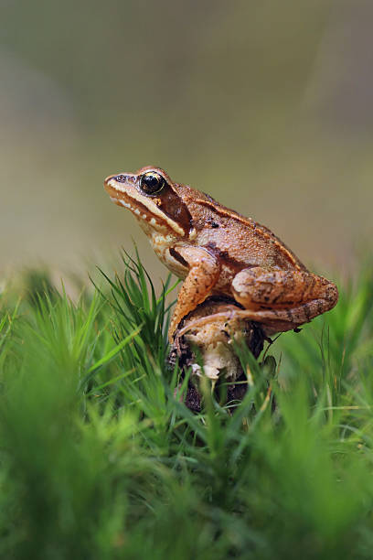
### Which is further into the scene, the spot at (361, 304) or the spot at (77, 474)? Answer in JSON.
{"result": "spot at (361, 304)"}

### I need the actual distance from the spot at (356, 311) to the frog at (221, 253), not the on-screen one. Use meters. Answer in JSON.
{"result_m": 0.035}

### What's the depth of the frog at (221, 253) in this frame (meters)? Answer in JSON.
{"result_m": 0.157}

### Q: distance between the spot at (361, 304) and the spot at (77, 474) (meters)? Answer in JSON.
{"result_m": 0.092}

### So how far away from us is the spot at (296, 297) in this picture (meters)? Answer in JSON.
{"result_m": 0.148}

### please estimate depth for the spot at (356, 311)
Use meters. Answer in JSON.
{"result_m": 0.167}

